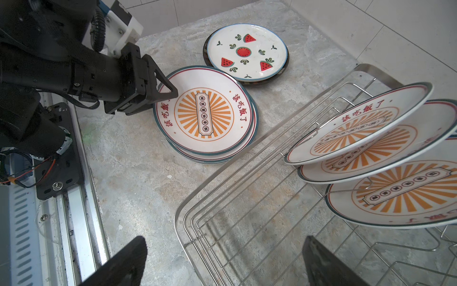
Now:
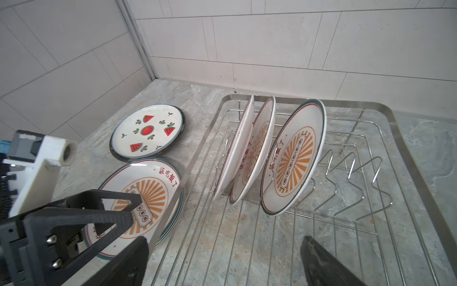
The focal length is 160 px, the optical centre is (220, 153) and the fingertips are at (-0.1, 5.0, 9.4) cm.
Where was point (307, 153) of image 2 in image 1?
[435, 198]
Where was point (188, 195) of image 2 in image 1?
[255, 141]
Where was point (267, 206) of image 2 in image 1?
[335, 205]
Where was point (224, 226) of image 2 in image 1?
[274, 191]
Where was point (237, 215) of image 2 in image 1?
[291, 190]
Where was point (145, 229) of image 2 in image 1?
[202, 137]
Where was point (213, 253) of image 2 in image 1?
[257, 205]
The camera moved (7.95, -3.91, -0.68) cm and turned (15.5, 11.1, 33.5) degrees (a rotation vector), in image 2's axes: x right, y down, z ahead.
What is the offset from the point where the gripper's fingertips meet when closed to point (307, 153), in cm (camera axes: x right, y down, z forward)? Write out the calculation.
In image 1: (435, 198)
Lens distortion: small
Without the rotation = (435, 198) rotated by (-15.5, -11.1, -33.5) degrees = (370, 132)
Disparity in x = 370 - 307 = 63 px
Pixels from centre = 370 - 220 = 150 px
Depth = (focal length * move right - pixels from centre * move ahead) / disparity = (160 * 7.95 - 150 * (-0.68)) / 63 = (1272 - (-102)) / 63 = 1374 / 63 = 21.8 cm
Right of the camera = (x - centre x) * depth / focal length = (307 - 220) * 21.8 / 160 = 11.9 cm
Down from the camera = (y - centre y) * depth / focal length = (153 - 153) * 21.8 / 160 = 0.0 cm
Offset = (right, down, depth) - fingertips = (11.9, 0.0, 21.8) - (-0.1, 5.0, 9.4) = (12.0, -5.0, 12.4) cm
Between the fingers? no
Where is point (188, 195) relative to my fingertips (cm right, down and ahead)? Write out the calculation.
In image 1: (255, 141)
Lens distortion: small
Without the rotation = (255, 141) rotated by (-15.5, -11.1, -33.5) degrees = (225, 174)
Disparity in x = 225 - 188 = 37 px
Pixels from centre = 225 - 220 = 5 px
Depth = (focal length * move right - pixels from centre * move ahead) / disparity = (160 * 7.95 - 5 * (-0.68)) / 37 = (1272 - (-3.4)) / 37 = 1275.4 / 37 = 34.5 cm
Right of the camera ≈ -6.7 cm
Down from the camera ≈ 8.2 cm
Offset = (right, down, depth) - fingertips = (-6.7, 8.2, 34.5) - (-0.1, 5.0, 9.4) = (-6.6, 3.2, 25.1) cm
Between the fingers? no
